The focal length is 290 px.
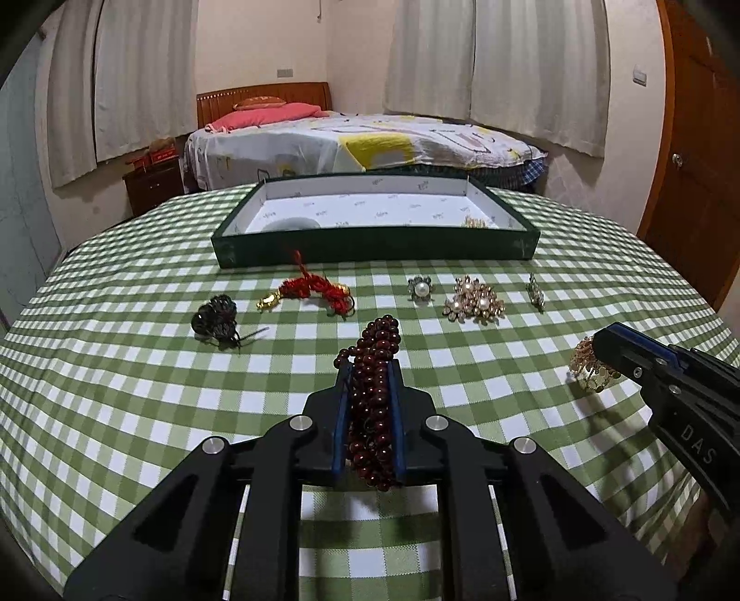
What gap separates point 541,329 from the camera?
0.19 m

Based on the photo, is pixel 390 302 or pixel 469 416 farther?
pixel 390 302

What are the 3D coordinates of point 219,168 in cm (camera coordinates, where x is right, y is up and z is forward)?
(-73.6, 63.5, 115.4)

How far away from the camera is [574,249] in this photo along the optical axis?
0.31m

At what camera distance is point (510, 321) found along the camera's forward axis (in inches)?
7.70

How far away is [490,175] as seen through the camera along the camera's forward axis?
3.249 ft

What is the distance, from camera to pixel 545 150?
1.28 metres

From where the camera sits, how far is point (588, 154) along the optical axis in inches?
40.90

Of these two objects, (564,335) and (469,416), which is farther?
(564,335)

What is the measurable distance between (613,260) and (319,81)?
9.933 ft

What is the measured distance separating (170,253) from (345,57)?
2.81m

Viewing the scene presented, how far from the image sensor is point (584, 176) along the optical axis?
46.19 inches

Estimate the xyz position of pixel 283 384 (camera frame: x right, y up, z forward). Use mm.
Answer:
(-49, -49, 152)

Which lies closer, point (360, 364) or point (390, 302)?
point (360, 364)

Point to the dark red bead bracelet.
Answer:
[373,397]

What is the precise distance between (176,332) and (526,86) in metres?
1.83

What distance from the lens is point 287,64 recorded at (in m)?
1.94

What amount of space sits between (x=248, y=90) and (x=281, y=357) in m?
2.66
